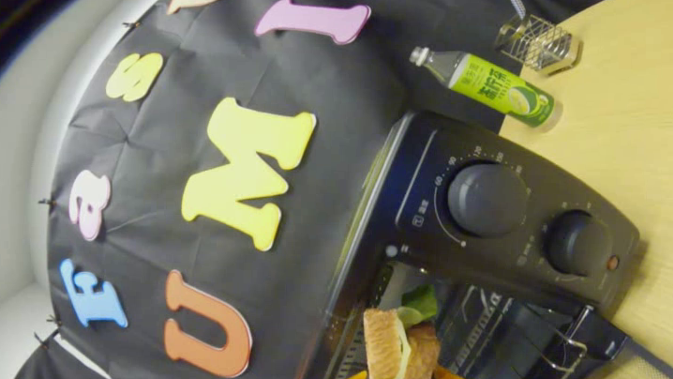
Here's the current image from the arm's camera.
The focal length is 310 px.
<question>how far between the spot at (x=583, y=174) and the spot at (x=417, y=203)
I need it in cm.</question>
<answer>~24 centimeters</answer>
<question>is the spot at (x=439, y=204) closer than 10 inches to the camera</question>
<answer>Yes</answer>
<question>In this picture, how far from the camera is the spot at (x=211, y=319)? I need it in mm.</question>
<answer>It's about 733 millimeters away.</answer>
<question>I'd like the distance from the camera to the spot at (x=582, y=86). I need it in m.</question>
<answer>It's roughly 0.28 meters from the lens.</answer>
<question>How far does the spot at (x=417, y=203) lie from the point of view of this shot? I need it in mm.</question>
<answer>Roughly 126 millimeters from the viewpoint.</answer>
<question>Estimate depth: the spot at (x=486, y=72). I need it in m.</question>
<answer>Its depth is about 0.31 meters.</answer>
